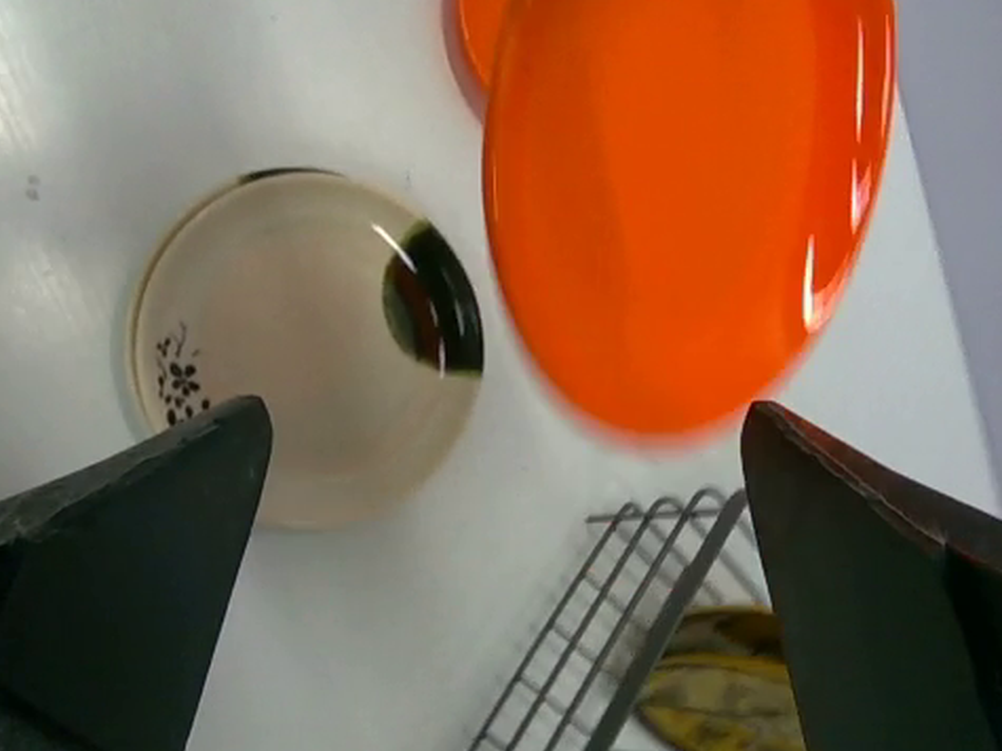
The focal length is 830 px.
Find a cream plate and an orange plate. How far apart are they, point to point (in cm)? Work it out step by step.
Cream plate: pixel (306, 292), depth ≈ 36.5 cm
Orange plate: pixel (690, 106), depth ≈ 20.0 cm
Offset across the image ≈ 14.4 cm
Depth offset = 36.5 - 20.0 = 16.5 cm
Distance = √(offset across the image² + depth offset²) = √(14.4² + 16.5²) = 21.9 cm
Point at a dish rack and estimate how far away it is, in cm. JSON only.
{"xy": [549, 728], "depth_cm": 43.2}
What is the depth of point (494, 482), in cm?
42.4
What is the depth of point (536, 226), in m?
0.181
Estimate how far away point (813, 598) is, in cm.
11.1
